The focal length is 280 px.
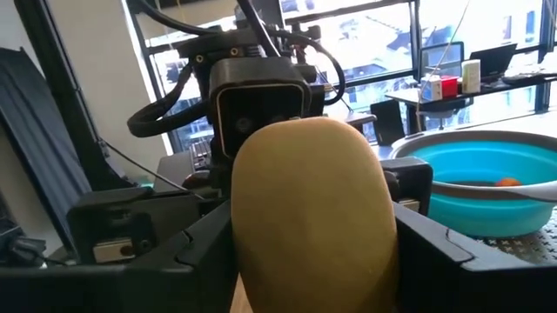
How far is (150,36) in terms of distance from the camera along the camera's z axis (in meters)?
3.174

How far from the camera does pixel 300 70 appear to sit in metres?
0.153

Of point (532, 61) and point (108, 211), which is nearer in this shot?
point (108, 211)

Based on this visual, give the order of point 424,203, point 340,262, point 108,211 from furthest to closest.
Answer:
point 424,203 → point 108,211 → point 340,262

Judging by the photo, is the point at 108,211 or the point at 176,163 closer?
the point at 108,211

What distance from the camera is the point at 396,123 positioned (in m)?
3.184

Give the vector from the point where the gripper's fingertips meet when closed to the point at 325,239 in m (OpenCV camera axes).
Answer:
(0.001, 0.005, -0.031)

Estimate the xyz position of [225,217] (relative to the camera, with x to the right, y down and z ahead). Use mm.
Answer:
(-17, 18, 82)

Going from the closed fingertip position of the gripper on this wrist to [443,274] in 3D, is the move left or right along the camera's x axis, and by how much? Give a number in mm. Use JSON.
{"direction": "right", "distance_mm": 25}

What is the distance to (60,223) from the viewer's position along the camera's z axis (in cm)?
227.0

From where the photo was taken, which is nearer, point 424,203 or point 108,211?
point 108,211

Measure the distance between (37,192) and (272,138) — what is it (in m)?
2.840

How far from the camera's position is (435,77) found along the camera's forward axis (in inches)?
80.56

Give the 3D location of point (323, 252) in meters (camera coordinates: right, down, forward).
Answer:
(0.011, 0.027, 0.078)

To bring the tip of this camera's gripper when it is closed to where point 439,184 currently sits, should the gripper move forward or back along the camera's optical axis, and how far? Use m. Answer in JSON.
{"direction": "forward", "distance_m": 0.174}

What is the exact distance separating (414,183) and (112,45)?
3.593 m

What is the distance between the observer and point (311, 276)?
0.078 m

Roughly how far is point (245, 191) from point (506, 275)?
0.204 feet

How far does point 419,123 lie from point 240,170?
8.244 feet

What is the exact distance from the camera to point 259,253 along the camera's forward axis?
8.1cm

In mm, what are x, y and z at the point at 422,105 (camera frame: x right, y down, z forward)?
(1036, -375, 2096)

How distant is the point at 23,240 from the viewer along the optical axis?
587 mm

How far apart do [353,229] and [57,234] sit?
3001 mm

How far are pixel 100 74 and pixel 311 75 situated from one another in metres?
3.622

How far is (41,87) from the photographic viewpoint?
242.5 cm

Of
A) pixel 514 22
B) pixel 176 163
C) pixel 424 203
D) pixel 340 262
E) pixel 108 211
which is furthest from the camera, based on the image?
pixel 514 22

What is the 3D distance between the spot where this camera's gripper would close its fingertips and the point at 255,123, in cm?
6.2
